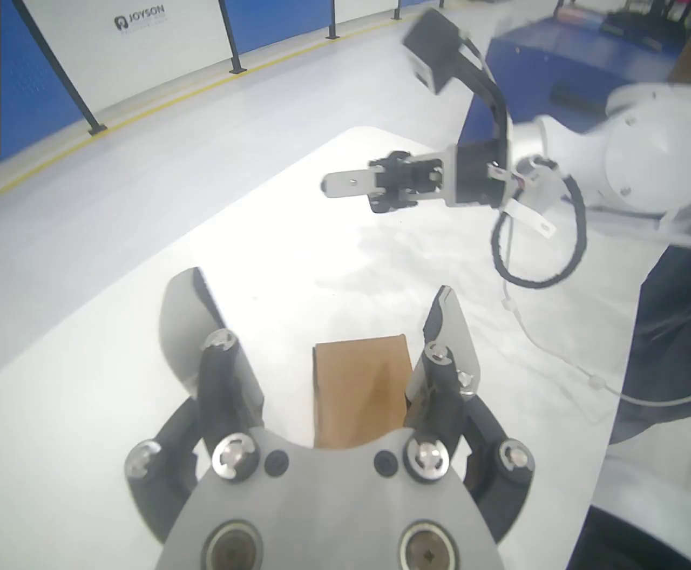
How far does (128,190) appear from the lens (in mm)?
1581

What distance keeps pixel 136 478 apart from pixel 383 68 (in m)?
3.274

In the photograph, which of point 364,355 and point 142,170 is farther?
point 142,170

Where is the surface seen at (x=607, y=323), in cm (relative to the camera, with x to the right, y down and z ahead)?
(34.7, 5.0, 30.7)

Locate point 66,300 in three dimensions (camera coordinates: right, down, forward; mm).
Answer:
(-1281, 78, 1148)

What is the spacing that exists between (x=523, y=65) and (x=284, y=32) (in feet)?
11.013

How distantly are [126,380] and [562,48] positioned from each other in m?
0.834

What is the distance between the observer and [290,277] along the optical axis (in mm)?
369

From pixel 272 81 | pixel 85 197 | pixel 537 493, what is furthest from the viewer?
pixel 272 81

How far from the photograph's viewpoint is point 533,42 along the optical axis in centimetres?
40.4

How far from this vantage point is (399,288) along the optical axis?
349mm

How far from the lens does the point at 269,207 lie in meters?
0.451

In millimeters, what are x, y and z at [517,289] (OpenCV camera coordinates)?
(243, 7, 339)

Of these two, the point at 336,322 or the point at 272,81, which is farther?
the point at 272,81

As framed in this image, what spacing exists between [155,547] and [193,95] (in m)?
3.142

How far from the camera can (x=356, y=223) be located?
42.2 cm

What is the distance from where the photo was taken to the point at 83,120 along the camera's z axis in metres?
1.952

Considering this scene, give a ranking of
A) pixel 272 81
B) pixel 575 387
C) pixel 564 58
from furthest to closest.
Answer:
pixel 272 81
pixel 564 58
pixel 575 387

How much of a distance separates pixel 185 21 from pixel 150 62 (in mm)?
463

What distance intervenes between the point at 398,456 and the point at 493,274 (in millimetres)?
361

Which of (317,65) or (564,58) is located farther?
(317,65)

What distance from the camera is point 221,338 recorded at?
3.41 inches

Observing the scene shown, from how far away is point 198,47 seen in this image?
2.200 meters
